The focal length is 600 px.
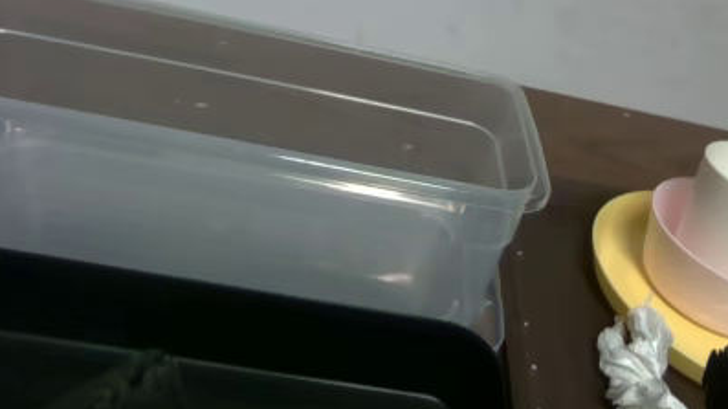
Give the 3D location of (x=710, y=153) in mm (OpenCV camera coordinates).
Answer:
(209, -31, 334)

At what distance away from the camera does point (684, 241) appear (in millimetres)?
340

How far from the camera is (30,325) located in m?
0.28

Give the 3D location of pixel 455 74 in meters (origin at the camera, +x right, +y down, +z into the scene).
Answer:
(0.055, -0.078, 0.350)

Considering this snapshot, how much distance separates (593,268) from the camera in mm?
374

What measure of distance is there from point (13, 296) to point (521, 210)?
0.731 feet

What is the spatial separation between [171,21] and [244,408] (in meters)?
0.22

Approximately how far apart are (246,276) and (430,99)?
0.492 feet

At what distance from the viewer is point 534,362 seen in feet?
1.00

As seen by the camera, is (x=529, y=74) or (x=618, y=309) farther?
(x=529, y=74)

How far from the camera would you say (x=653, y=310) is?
30.1cm

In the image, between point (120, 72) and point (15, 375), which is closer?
point (15, 375)

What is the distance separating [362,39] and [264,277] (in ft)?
1.20

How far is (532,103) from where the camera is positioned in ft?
1.87

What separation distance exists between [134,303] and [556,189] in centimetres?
30.2

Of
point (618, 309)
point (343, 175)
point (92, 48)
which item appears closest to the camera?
point (343, 175)

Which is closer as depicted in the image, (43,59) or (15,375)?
(15,375)

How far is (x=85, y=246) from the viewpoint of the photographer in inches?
11.70

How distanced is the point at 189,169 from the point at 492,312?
0.17 m

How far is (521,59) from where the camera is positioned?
0.58 meters

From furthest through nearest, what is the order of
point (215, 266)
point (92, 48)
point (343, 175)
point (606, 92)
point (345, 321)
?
point (606, 92)
point (92, 48)
point (215, 266)
point (345, 321)
point (343, 175)

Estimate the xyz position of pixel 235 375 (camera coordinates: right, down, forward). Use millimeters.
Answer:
(-56, 76, 282)

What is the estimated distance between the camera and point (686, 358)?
301mm
